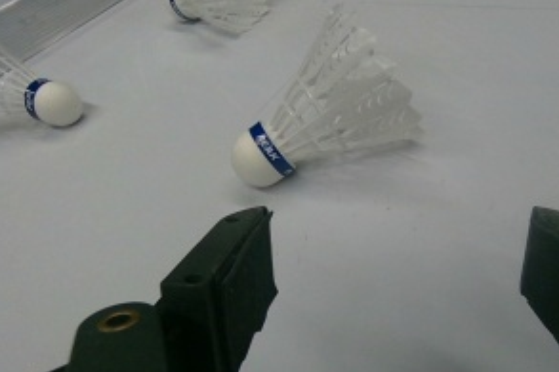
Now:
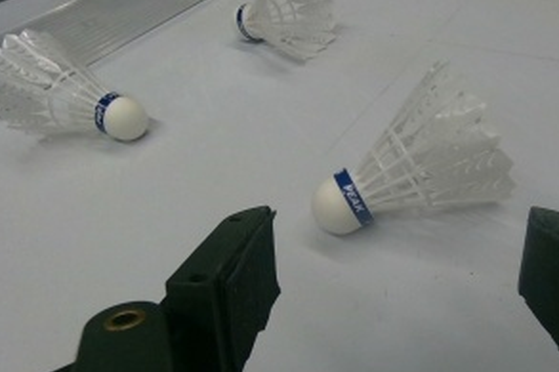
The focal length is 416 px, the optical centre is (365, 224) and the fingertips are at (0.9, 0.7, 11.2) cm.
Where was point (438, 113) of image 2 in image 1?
[334, 52]
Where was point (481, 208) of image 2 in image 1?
[401, 149]
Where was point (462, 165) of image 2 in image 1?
[364, 100]
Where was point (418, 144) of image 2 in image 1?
[320, 84]
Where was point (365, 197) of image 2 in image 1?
[279, 145]
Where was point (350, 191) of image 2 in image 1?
[263, 141]
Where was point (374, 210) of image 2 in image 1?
[293, 159]
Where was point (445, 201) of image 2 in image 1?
[358, 142]
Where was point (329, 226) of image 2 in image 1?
[251, 180]
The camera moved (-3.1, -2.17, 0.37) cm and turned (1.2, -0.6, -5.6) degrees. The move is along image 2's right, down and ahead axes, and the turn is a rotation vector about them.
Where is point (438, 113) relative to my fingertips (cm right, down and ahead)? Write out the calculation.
Same point in image 1: (334, 52)
Lens distortion: small
With the camera's turn undone = (334, 52) rotated by (-1.2, 0.6, 5.6) degrees = (355, 60)
Parallax in x = 355 - 438 = -83 px
Pixels from centre = 355 - 365 = -10 px
Depth = (focal length * move right - pixels from centre * move ahead) / parallax = (416 * (-3.1) - (-10) * 0.37) / (-83) = (-1289.6 - (-3.7)) / (-83) = -1285.9 / (-83) = 15.5 cm
Right of the camera = (x - centre x) * depth / focal length = (438 - 365) * 15.5 / 416 = 2.7 cm
Down from the camera = (y - centre y) * depth / focal length = (113 - 224) * 15.5 / 416 = -4.1 cm
From the fingertips = (right, down, depth) - fingertips = (2.7, -4.1, 15.5) - (0.9, 0.7, 11.2) = (1.8, -4.8, 4.3) cm
Is that point where the fingertips would close? no
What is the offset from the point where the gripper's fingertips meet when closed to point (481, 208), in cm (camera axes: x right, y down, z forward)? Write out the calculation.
Same point in image 1: (401, 149)
Lens distortion: small
With the camera's turn undone = (401, 149) rotated by (-1.2, 0.6, 5.6) degrees = (412, 162)
Parallax in x = 412 - 481 = -69 px
Pixels from centre = 412 - 365 = 47 px
Depth = (focal length * move right - pixels from centre * move ahead) / parallax = (416 * (-3.1) - 47 * 0.37) / (-69) = (-1289.6 - 17.39) / (-69) = -1306.99 / (-69) = 18.9 cm
Right of the camera = (x - centre x) * depth / focal length = (481 - 365) * 18.9 / 416 = 5.3 cm
Down from the camera = (y - centre y) * depth / focal length = (208 - 224) * 18.9 / 416 = -0.7 cm
From the fingertips = (right, down, depth) - fingertips = (5.3, -0.7, 18.9) - (0.9, 0.7, 11.2) = (4.4, -1.4, 7.7) cm
Is that point where the fingertips would close? no
